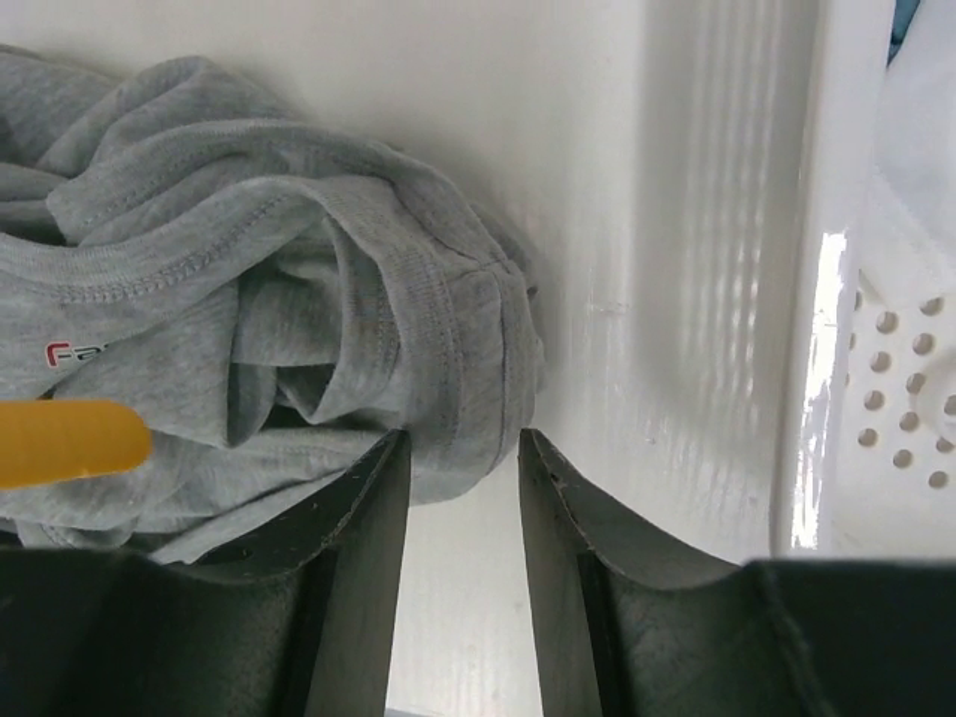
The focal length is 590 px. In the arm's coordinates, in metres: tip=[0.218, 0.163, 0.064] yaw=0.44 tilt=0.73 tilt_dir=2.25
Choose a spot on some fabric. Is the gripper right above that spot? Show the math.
Fabric: pixel (907, 257)
Going straight down, the gripper lands at: (467, 437)
Offset right in the image ≈ 0.113 m
Offset up in the image ≈ 0.048 m
Image right, in the arm's axes = (cos(yaw), sin(yaw)) = (cos(0.44), sin(0.44)) = (0.905, 0.426)
Image up, in the arm's axes = (-sin(yaw), cos(yaw)) = (-0.426, 0.905)
Move = offset right · image right + offset up · image up = 0.113 · (0.905, 0.426) + 0.048 · (-0.426, 0.905) = (0.082, 0.092) m
New position = tip + move = (0.218, 0.163) + (0.082, 0.092) = (0.300, 0.255) m
Length of the move = √(0.082² + 0.092²) = 0.123 m
Lined up (within 0.02 m)? 0.123 ≥ 0.02, so no
